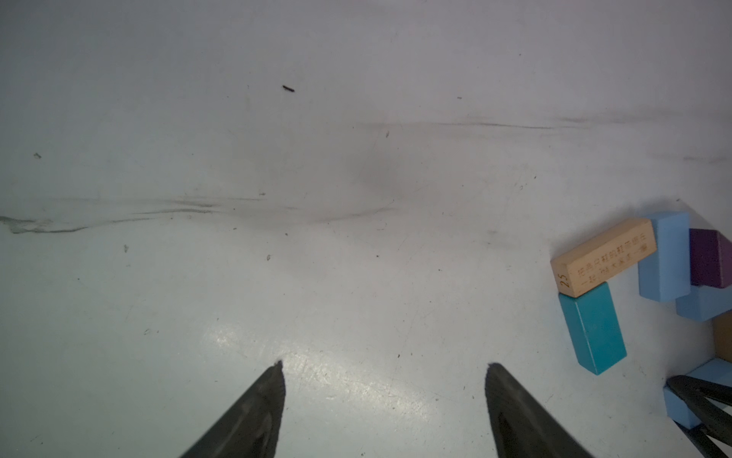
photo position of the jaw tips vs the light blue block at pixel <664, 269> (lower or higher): lower
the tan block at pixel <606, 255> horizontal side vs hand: right
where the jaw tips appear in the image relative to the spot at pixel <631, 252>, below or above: below
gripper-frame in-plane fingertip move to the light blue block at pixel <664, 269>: right 8.4 in, down 0.9 in
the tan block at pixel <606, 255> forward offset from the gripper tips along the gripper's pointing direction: 3.5 in
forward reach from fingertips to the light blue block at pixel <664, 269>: 3.7 in
